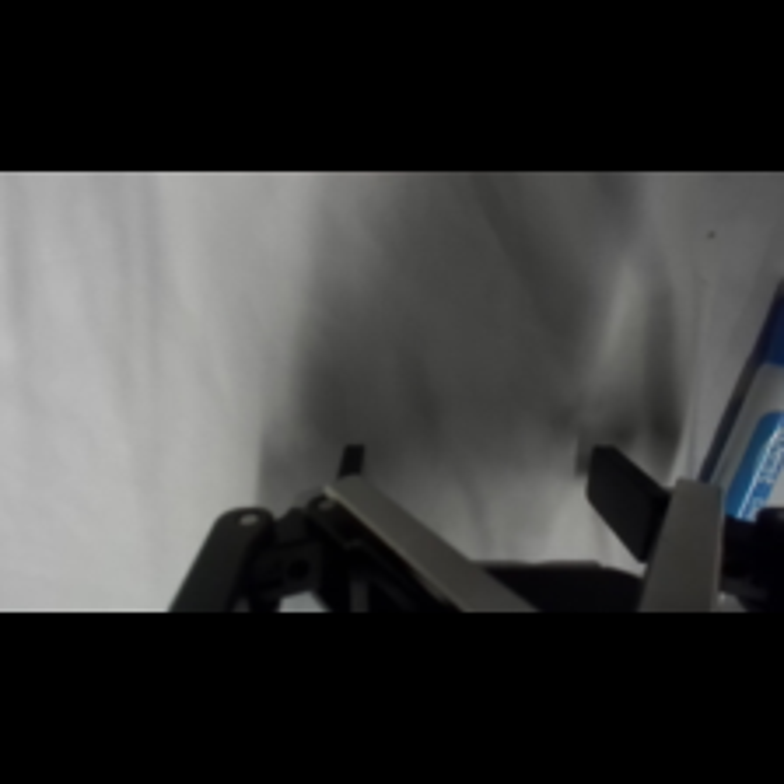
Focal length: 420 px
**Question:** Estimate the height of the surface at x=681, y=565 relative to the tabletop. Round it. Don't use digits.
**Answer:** Eight centimetres.

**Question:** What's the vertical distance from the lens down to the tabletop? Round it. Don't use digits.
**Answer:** Fifteen centimetres.

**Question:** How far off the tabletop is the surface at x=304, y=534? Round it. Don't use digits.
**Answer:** Six centimetres.

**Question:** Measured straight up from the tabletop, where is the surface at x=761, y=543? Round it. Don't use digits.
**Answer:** Six centimetres.

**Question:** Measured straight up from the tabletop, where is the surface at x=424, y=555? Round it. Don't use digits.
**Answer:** Eight centimetres.

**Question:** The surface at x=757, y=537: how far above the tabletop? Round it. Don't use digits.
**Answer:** Six centimetres.

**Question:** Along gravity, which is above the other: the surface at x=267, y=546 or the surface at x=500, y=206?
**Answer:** The surface at x=267, y=546.

